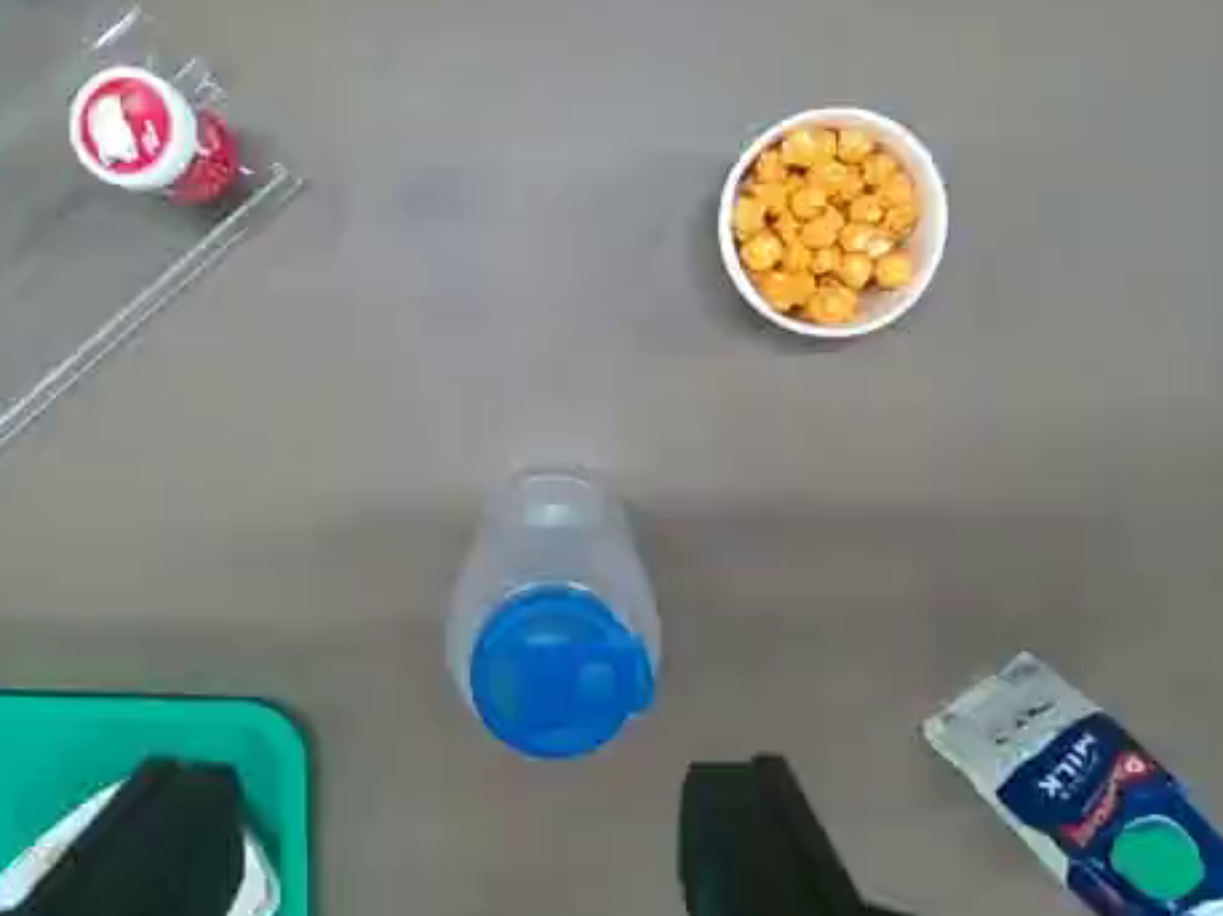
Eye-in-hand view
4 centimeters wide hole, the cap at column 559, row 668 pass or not No.
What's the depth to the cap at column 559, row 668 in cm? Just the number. 37.7
